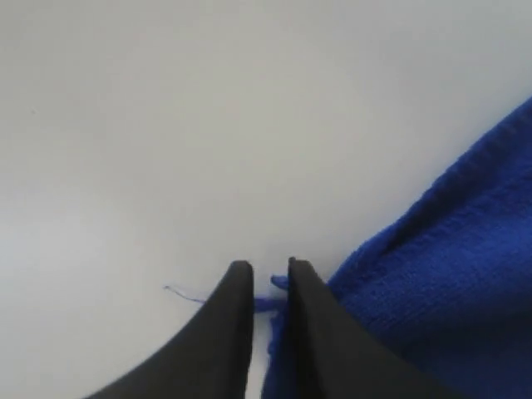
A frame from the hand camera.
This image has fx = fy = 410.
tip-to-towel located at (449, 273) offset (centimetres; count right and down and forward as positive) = 5, -1, -1
